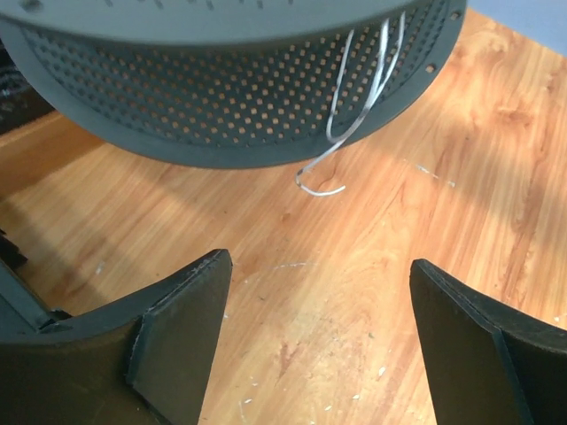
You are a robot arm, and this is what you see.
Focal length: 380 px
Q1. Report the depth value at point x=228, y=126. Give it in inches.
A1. 5.7

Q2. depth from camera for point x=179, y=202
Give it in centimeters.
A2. 32.1

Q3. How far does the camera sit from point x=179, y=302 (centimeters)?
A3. 10.2

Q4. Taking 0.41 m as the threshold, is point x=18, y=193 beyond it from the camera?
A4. no

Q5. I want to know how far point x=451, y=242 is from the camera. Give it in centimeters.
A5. 32.6

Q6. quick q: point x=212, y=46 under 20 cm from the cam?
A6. yes

